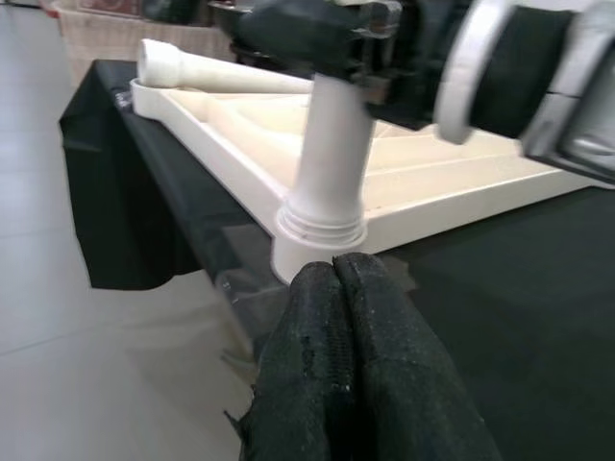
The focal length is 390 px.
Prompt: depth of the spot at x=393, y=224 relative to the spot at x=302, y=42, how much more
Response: roughly 0.093 metres

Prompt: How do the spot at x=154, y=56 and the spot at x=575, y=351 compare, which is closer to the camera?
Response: the spot at x=575, y=351

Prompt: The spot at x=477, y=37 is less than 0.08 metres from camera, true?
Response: no

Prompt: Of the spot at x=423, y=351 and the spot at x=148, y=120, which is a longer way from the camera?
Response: the spot at x=148, y=120

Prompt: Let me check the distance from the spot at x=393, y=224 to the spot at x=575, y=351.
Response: roughly 0.126 metres

